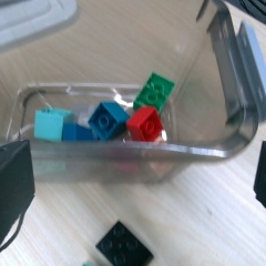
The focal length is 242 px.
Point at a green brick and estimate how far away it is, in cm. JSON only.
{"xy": [154, 90], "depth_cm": 28.7}
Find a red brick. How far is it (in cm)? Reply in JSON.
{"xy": [144, 123], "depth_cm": 25.9}
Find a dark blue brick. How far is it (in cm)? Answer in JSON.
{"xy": [109, 119], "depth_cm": 26.5}
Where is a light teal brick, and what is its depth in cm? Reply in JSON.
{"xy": [49, 123], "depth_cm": 25.7}
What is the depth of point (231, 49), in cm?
18.1
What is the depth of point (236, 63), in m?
0.174
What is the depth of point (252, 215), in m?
0.251
